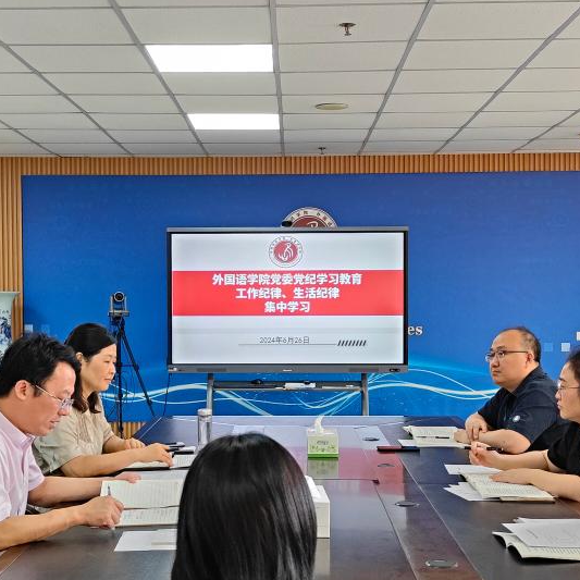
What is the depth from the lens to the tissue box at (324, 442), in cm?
354.5
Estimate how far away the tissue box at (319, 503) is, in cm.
225.6
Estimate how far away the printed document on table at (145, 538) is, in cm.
227.1
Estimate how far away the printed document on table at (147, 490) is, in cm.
278.7
